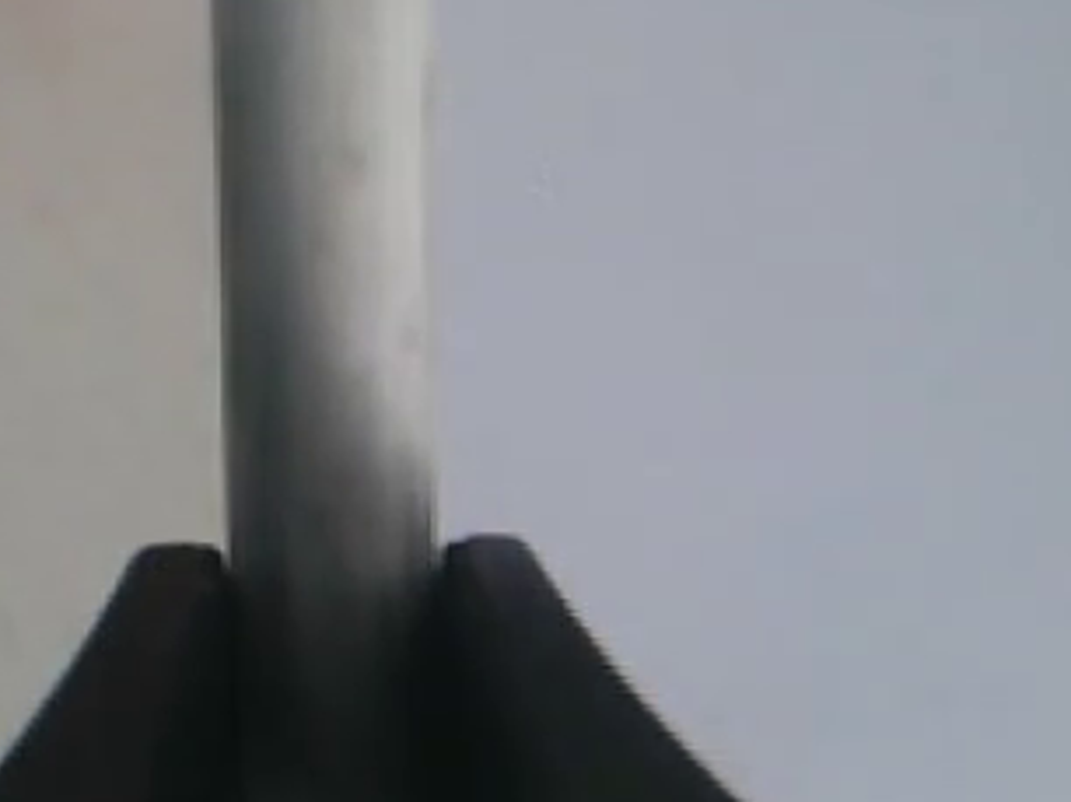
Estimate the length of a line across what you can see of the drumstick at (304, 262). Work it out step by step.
Real size ≈ 1.2 cm
Endpoints: (224, 262), (420, 262)
Size in pixels = 420 - 224 = 196 px
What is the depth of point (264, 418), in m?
0.10
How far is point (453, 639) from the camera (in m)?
0.10
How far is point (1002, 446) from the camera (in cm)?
36.1
